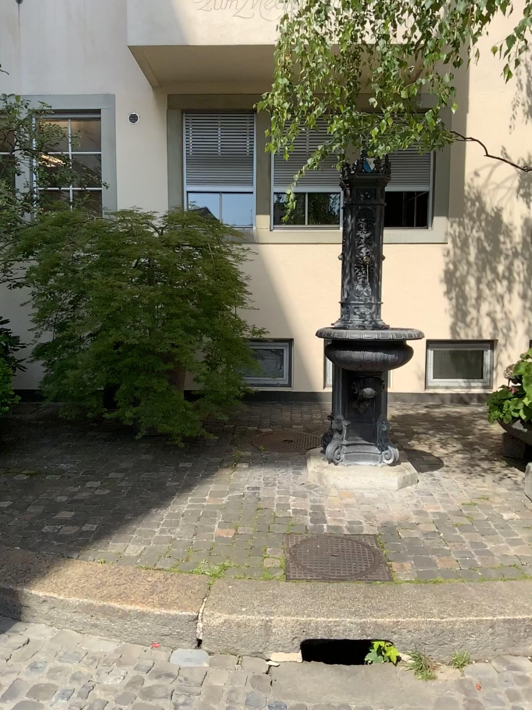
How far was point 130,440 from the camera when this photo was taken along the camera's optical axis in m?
4.85

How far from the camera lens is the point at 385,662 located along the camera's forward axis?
7.81 feet

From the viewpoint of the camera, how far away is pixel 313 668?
232cm

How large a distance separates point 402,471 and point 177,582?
1885mm

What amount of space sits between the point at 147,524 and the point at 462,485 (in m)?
2.02

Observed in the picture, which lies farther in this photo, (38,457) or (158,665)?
(38,457)

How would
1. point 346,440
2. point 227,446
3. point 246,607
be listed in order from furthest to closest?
point 227,446 → point 346,440 → point 246,607

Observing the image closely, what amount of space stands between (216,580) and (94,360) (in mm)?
2179

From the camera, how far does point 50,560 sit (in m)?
2.83

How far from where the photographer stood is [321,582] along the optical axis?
2.63 meters

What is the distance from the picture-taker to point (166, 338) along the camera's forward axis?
434cm

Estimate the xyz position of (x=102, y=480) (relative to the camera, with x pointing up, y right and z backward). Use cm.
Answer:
(-84, -109, -390)

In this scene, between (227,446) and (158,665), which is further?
(227,446)

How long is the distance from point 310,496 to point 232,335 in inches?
60.6

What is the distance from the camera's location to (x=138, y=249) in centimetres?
438

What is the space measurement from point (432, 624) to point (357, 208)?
8.28ft

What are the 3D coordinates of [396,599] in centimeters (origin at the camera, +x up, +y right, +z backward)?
(-104, 55, -250)

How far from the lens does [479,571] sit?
8.98ft

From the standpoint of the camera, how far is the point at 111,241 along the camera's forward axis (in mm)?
4355

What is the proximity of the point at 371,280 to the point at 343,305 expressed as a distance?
0.81 feet

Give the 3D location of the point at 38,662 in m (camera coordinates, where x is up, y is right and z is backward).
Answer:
(-1.19, -0.88, -2.28)

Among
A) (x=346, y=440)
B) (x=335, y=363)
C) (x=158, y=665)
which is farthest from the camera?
(x=346, y=440)

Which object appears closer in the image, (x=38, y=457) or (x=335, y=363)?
(x=335, y=363)
